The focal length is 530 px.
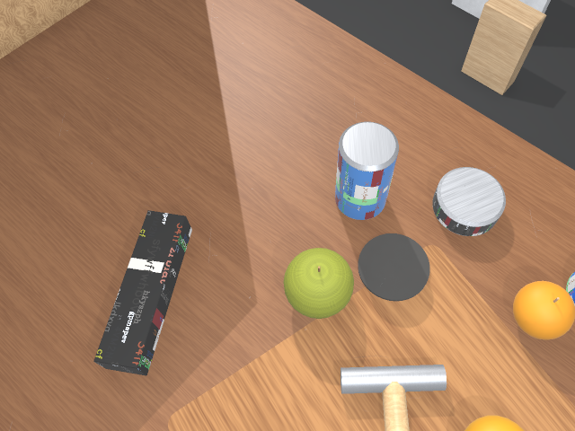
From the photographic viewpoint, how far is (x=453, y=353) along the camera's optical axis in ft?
1.907

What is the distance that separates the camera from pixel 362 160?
561mm

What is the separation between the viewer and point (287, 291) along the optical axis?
1.877 feet

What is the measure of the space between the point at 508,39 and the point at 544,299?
1406mm

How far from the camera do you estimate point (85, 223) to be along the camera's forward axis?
0.679 m

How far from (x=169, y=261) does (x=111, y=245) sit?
10.0 cm

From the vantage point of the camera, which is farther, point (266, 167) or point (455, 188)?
point (266, 167)

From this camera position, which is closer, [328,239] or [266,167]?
[328,239]

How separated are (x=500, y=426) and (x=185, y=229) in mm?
402

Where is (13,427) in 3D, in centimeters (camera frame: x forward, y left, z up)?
(57.0, 28.3, -22.0)

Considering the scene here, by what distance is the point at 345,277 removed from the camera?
563mm

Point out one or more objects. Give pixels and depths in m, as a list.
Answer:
- can (468, 201): 0.631 m
- hammer (393, 387): 0.543 m

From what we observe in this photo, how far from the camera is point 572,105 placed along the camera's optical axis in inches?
72.81

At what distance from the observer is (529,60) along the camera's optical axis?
195.6 cm

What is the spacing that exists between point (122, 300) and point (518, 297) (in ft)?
1.425

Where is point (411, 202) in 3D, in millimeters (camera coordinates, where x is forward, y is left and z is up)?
(673, -159, 17)

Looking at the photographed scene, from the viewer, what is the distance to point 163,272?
602 millimetres

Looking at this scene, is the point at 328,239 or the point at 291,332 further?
the point at 328,239
